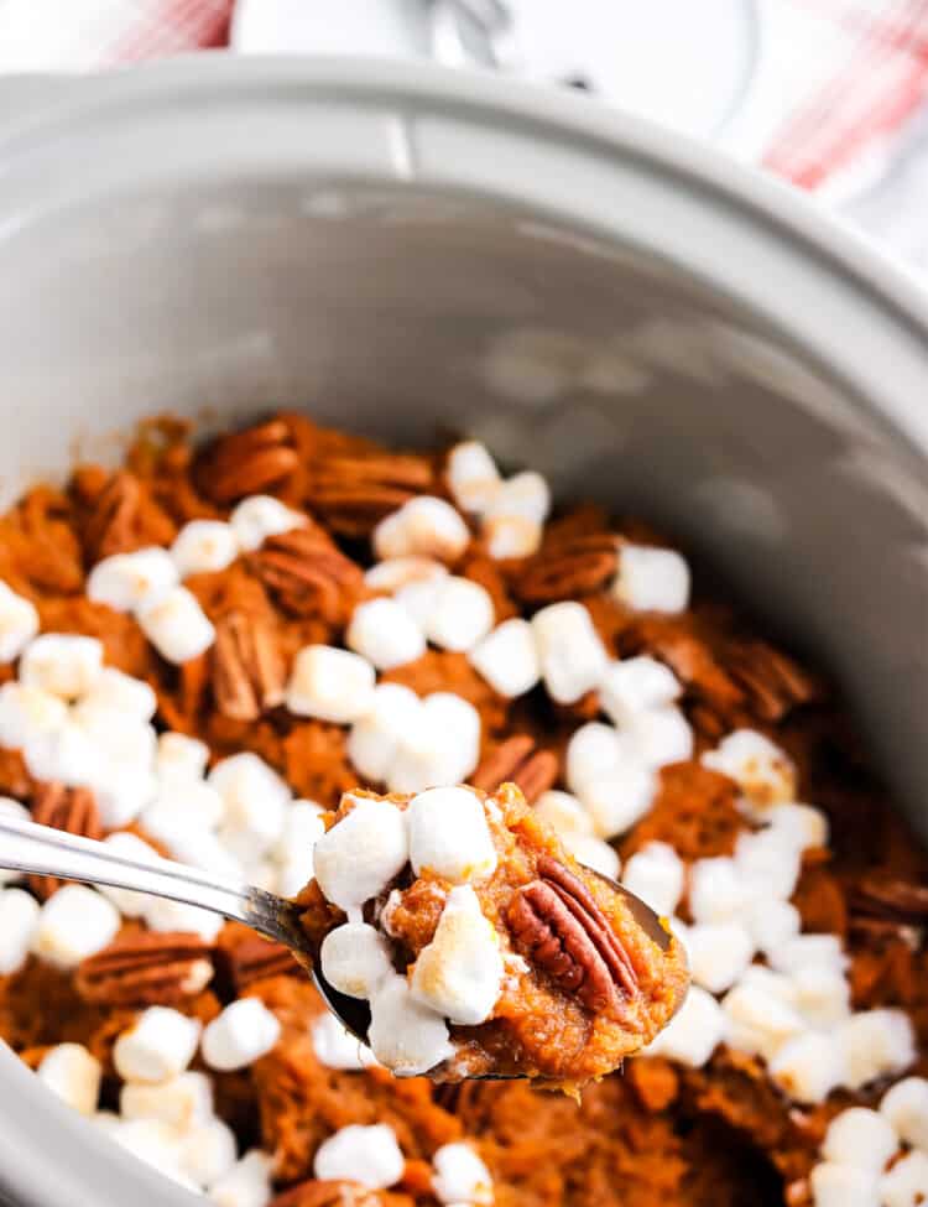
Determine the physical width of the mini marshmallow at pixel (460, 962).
1.1 cm
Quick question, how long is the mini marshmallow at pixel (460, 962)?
1.8 cm
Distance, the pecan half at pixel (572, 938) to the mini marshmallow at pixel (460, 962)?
2.2 cm
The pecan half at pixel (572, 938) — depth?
31.5 cm
